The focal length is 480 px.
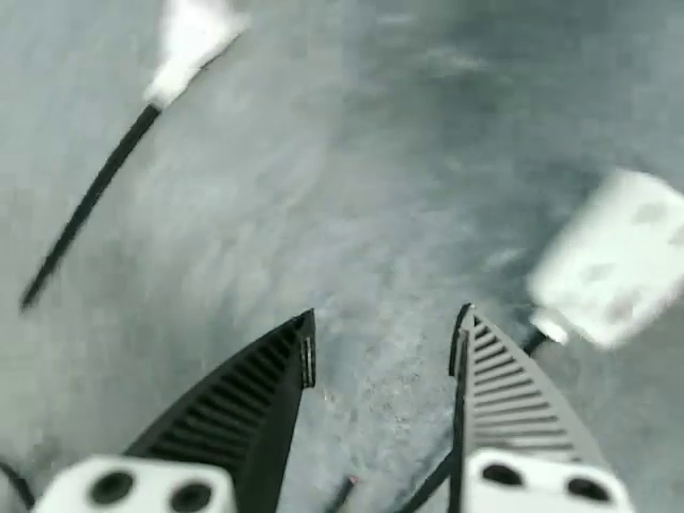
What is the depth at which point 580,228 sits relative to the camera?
0.149 metres

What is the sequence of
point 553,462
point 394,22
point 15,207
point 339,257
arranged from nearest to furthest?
point 553,462, point 394,22, point 339,257, point 15,207

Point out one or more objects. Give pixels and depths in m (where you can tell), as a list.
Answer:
- small white two-prong plug (193, 32): 0.175 m
- white rectangular outlet socket block (615, 262): 0.142 m
- thin black cord (82, 215)

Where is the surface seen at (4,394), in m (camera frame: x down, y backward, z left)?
(0.068, -0.240, 0.168)

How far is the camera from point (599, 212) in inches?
5.69

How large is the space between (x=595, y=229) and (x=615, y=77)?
0.156 ft

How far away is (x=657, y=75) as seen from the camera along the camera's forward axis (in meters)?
0.145

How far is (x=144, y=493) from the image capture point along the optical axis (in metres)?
0.070

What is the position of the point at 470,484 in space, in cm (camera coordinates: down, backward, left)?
(3.3, -7.1, -1.9)

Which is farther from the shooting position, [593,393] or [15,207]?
[15,207]

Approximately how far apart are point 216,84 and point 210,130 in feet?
0.055

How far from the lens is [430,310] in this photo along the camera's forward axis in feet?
0.587

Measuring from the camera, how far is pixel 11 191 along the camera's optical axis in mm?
212

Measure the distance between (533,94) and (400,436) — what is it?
0.442 feet

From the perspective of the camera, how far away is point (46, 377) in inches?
9.09

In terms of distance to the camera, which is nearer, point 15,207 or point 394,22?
point 394,22

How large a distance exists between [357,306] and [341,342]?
1.7 centimetres

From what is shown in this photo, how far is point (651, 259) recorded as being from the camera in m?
0.139
